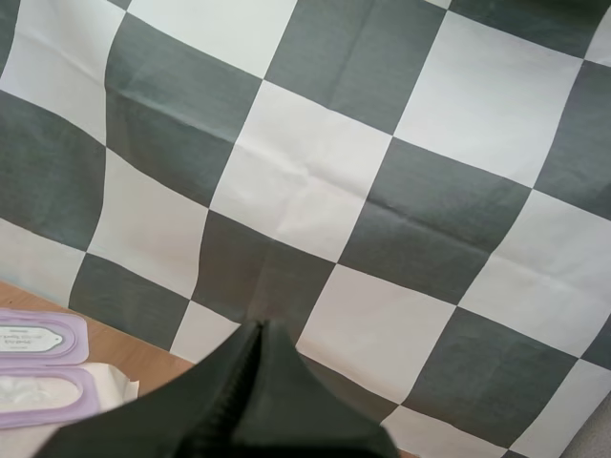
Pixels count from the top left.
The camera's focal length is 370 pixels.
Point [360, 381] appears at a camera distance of 49.6 centimetres.
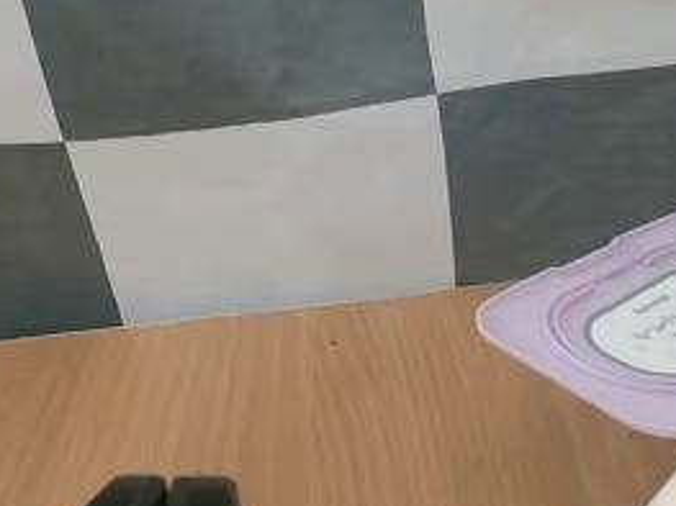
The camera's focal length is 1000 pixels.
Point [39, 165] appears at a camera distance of 42.7 centimetres.
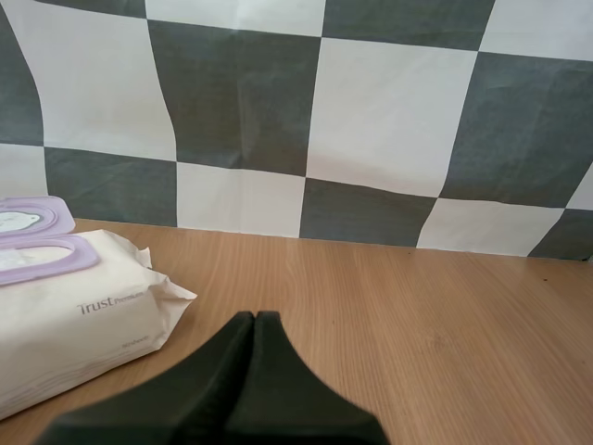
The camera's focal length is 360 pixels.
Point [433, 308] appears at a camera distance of 38.1 centimetres.
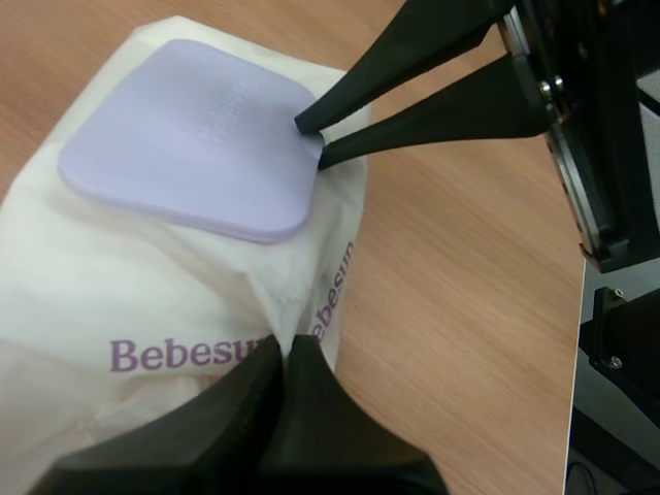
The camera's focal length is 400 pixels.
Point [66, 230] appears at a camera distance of 11.5 centimetres.
